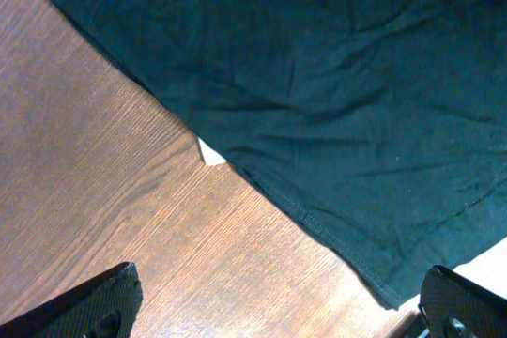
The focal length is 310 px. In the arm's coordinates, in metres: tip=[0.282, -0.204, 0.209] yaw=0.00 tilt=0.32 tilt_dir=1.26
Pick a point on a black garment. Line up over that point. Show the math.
Black garment: pixel (389, 109)
Where the gripper would land: (260, 176)
Error right in the image ≈ 0.129 m
Error up in the image ≈ 0.067 m
Image right, in the arm's axes = (cos(yaw), sin(yaw)) = (cos(0.00), sin(0.00)) = (1.000, 0.000)
Image up, in the arm's axes = (-sin(yaw), cos(yaw)) = (0.000, 1.000)
Move = error right × image right + error up × image up = 0.129 × (1.000, 0.000) + 0.067 × (0.000, 1.000) = (0.129, 0.067) m
Goal = tip + move = (0.282, -0.204) + (0.129, 0.067) = (0.411, -0.137) m
Distance to move = √(0.129² + 0.067²) = 0.145 m
Lined up already (within 0.02 m)? 0.145 ≥ 0.02, so no
